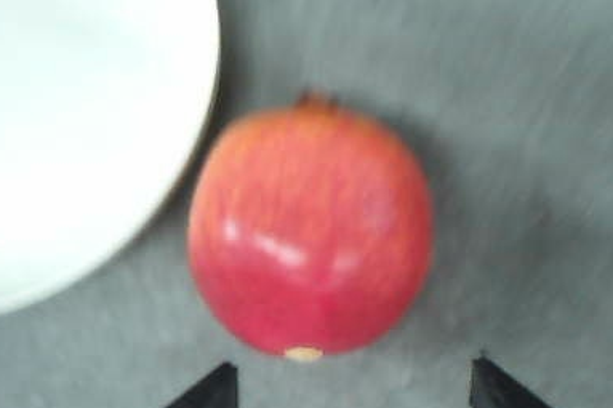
How wide is the pomegranate where the fingers would close on it?
A. 7.3 cm
B. 12.1 cm
A. 7.3 cm
From this vantage point, how far off is the white plate?
A. 31.6 cm
B. 20.9 cm
A. 31.6 cm
